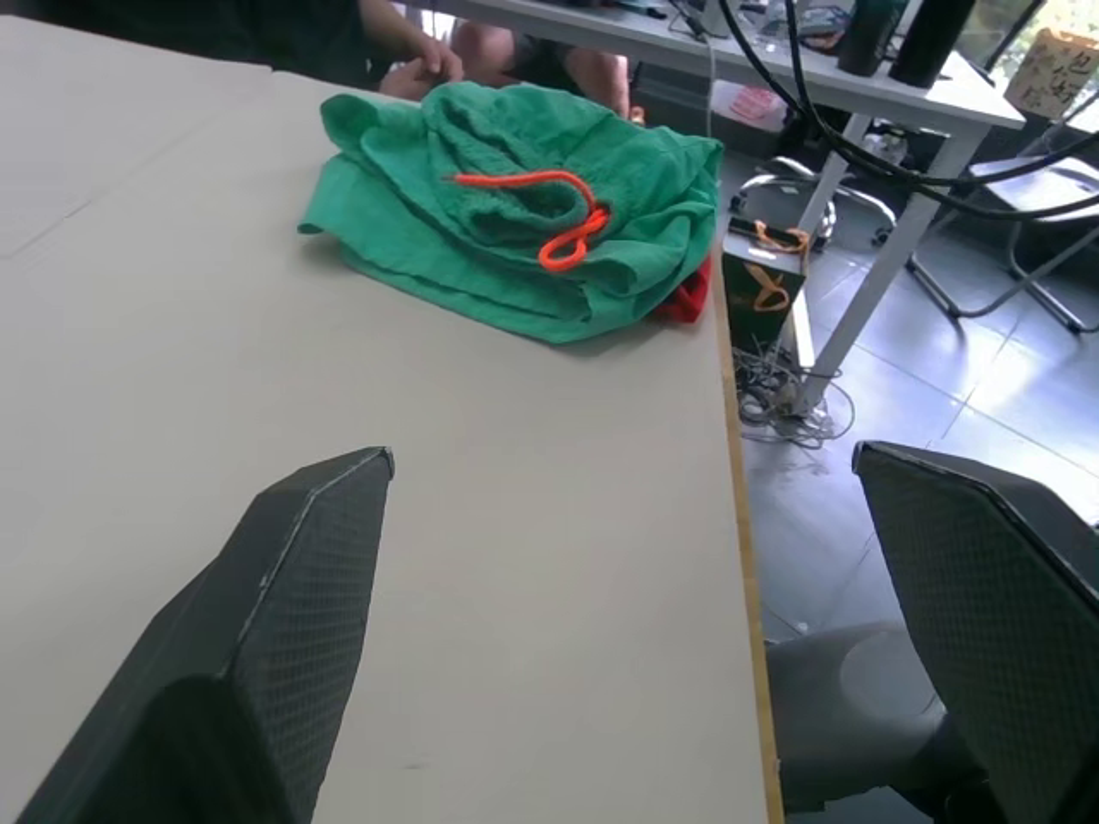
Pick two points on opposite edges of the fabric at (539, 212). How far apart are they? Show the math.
Physical span ≈ 23.3 cm
Edges: (339, 148), (699, 264)
Apparent span = √((699 - 339)² + (264 - 148)²) = 378 px
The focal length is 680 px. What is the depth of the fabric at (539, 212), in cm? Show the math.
Distance = focal length · physical span / apparent span = 680 · 23.3 / 378 = 41.9 cm
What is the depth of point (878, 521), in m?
0.101
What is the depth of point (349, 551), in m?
0.082
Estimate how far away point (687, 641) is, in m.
0.241
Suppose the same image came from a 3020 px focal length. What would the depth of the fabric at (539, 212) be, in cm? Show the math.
Distance = focal length · physical span / apparent span = 3020 · 23.3 / 378 = 186.2 cm
